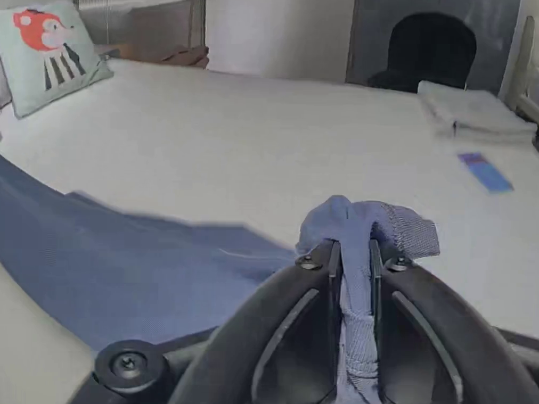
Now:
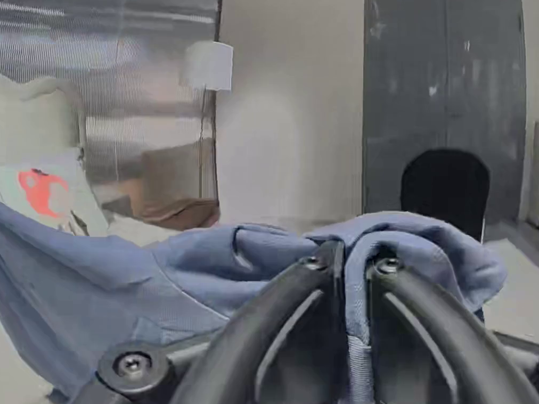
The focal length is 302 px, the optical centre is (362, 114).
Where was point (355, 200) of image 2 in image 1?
[341, 62]
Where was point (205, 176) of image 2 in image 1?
[194, 33]
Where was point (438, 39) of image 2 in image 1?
out of view
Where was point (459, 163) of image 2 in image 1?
[448, 28]
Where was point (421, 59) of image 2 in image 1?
out of view
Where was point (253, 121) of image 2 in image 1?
out of view
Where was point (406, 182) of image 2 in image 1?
[396, 38]
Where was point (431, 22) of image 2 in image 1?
out of view
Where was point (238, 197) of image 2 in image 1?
[225, 56]
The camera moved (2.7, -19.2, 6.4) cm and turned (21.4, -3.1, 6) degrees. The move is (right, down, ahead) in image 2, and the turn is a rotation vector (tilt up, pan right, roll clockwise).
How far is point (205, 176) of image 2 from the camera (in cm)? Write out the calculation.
Same point in image 1: (194, 33)
Lens distortion: too large to triangulate
Depth ~ 238.2 cm
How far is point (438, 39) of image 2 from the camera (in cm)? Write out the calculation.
Same point in image 1: out of view, so can't triangulate
Depth ~ 248.6 cm
